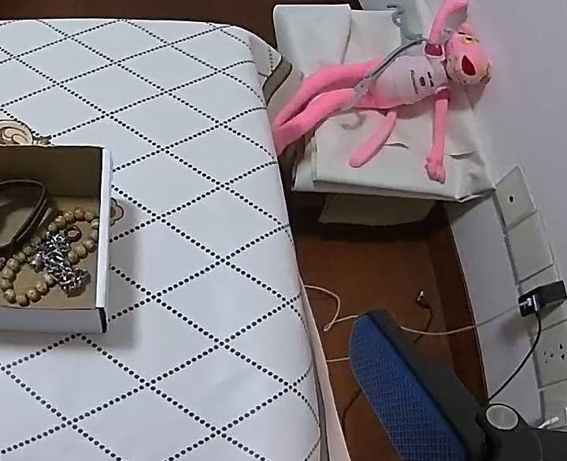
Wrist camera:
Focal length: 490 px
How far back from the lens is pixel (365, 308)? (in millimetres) 905 mm.
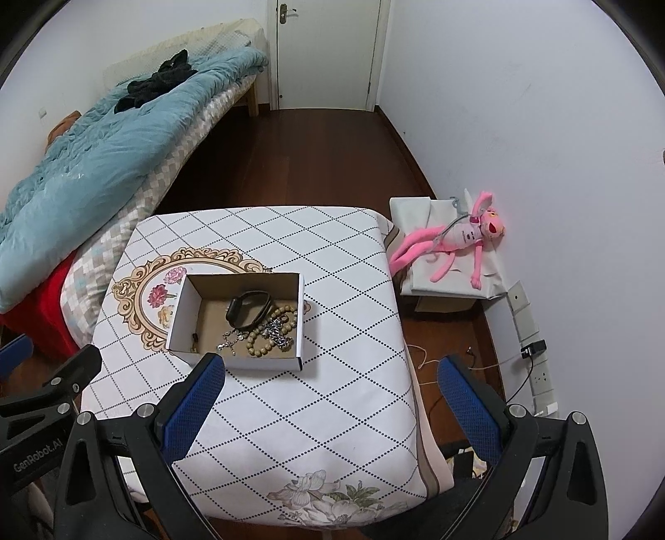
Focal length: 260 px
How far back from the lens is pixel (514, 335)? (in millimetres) 649 mm.
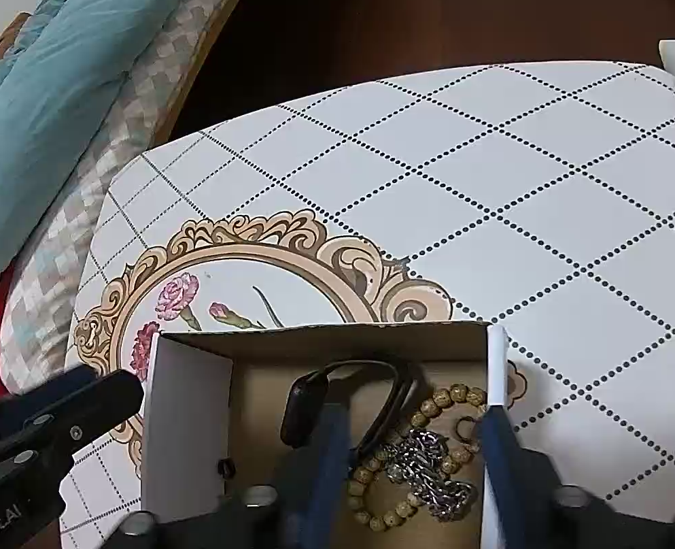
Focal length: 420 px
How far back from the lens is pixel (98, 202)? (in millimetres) 469 mm.
